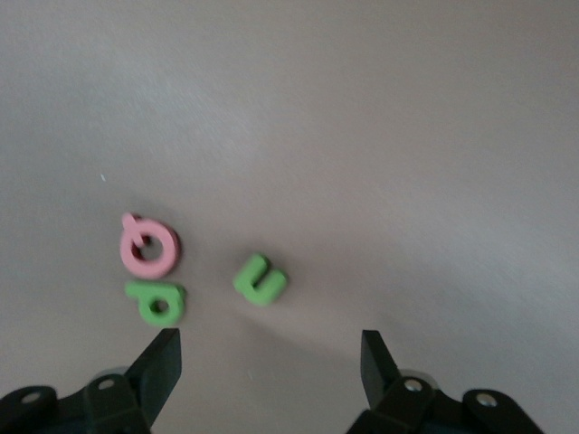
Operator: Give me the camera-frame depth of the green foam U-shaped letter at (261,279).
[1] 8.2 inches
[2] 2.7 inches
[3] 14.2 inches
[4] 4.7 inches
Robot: [1]
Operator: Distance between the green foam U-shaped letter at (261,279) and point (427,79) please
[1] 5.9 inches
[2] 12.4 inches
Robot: [1]
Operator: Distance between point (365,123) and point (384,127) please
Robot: 0.4 inches
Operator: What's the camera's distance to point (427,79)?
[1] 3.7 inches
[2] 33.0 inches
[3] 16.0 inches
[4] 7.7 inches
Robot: [4]
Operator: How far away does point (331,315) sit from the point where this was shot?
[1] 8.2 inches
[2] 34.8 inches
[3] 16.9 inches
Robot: [1]
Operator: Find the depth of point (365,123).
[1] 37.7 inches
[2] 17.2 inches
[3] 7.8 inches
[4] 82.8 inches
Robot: [3]
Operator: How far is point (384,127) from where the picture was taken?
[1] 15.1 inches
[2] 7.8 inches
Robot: [2]
